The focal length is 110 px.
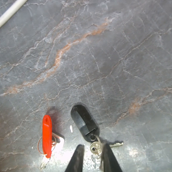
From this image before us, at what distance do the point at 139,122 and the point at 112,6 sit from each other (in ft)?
0.455

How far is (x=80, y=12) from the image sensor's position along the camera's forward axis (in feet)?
0.447

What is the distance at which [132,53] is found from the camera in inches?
4.95

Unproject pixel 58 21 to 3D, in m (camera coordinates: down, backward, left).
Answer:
(-0.079, -0.142, 0.035)

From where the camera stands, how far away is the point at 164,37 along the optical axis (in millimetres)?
119

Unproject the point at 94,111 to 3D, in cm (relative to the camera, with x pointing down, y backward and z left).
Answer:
(3.0, -13.6, -1.1)

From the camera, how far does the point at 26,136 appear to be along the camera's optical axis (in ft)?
0.503

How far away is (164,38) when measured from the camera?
11.9 centimetres

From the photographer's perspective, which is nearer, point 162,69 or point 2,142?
point 162,69

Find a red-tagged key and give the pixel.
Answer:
(46, 134)

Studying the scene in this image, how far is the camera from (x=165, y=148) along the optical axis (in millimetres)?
121

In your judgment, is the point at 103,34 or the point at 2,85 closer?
the point at 103,34

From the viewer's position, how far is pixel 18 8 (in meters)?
0.149

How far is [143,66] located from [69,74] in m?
0.093

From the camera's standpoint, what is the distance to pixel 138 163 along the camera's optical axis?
0.417 ft

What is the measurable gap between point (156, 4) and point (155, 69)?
72 millimetres

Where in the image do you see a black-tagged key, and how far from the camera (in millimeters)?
(84, 123), 134 millimeters

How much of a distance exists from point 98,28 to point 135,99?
95mm
